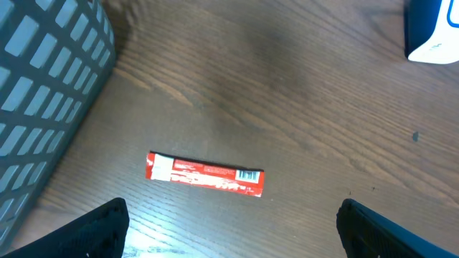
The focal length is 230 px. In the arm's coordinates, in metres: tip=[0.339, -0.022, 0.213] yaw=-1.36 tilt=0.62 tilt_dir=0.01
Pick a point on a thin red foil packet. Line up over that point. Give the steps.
Thin red foil packet: at (237, 179)
Going straight down, the gripper lands at: (205, 179)
Gap right in the image ≈ 0.042 m
Gap up in the image ≈ 0.000 m
Image right, in the arm's axes = (cos(yaw), sin(yaw)) = (cos(-1.36), sin(-1.36)) = (0.209, -0.978)
Image up, in the arm's axes = (-sin(yaw), cos(yaw)) = (0.978, 0.209)
Move = gap right · image right + gap up · image up = 0.042 · (0.209, -0.978) + 0.000 · (0.978, 0.209) = (0.009, -0.041) m
Target = tip + move = (0.339, -0.022) + (0.009, -0.041) = (0.348, -0.063) m
Length of the move = √(0.009² + (-0.041)²) = 0.042 m
Lined up before moving (within 0.02 m)? 0.042 ≥ 0.02, so no
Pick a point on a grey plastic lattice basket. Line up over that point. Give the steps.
Grey plastic lattice basket: at (58, 49)
Going straight down, the gripper lands at: (205, 179)
Gap right in the image ≈ -0.133 m
Gap up in the image ≈ 0.113 m
Image right, in the arm's axes = (cos(yaw), sin(yaw)) = (cos(-1.36), sin(-1.36)) = (0.209, -0.978)
Image up, in the arm's axes = (-sin(yaw), cos(yaw)) = (0.978, 0.209)
Move = gap right · image right + gap up · image up = -0.133 · (0.209, -0.978) + 0.113 · (0.978, 0.209) = (0.083, 0.154) m
Target = tip + move = (0.339, -0.022) + (0.083, 0.154) = (0.422, 0.132) m
Length of the move = √(0.083² + 0.154²) = 0.175 m
Lined up before moving (within 0.02 m)? 0.175 ≥ 0.02, so no
